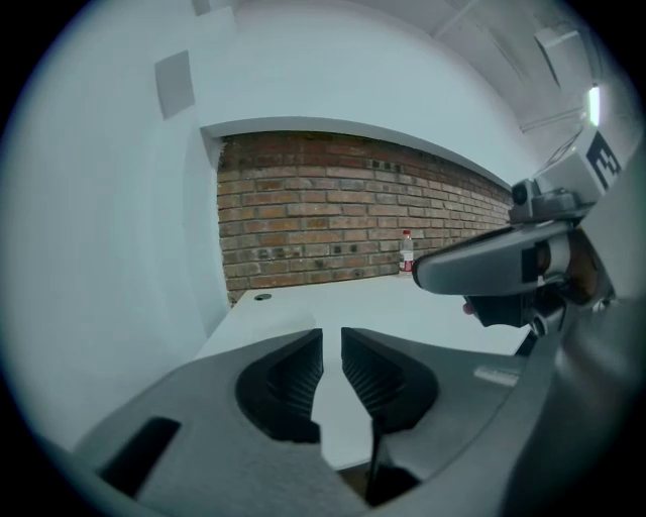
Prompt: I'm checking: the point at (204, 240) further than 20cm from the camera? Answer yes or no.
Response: yes

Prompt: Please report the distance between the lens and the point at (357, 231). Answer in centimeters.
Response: Depth: 67.1cm.

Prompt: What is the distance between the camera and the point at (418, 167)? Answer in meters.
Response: About 0.679m.

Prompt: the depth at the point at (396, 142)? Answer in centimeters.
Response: 58.6cm or so.

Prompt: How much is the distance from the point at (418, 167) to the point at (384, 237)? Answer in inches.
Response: roughly 18.0in

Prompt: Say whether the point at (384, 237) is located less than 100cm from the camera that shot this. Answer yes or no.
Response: yes

